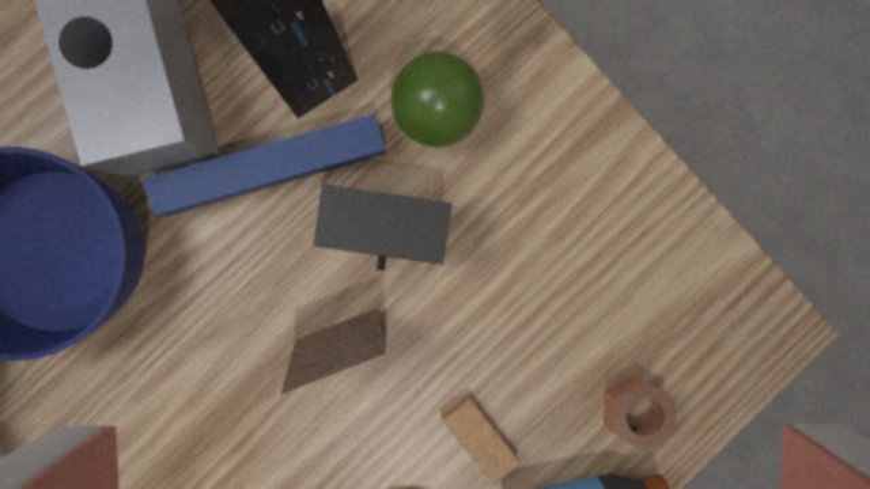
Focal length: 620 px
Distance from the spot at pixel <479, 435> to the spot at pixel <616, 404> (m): 0.087
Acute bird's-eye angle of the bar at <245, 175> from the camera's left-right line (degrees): 16
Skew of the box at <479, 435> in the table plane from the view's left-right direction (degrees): 52
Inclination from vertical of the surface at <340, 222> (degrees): 90
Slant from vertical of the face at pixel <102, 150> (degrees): 90
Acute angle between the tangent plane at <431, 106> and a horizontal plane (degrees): 22
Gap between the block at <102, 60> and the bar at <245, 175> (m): 0.005
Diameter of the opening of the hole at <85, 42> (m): 0.027
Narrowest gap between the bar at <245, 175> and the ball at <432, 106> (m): 0.010
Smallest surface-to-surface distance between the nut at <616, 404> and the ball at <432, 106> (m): 0.185
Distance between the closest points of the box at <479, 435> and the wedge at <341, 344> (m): 0.065
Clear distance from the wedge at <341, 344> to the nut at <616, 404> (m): 0.147
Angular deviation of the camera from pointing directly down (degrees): 4
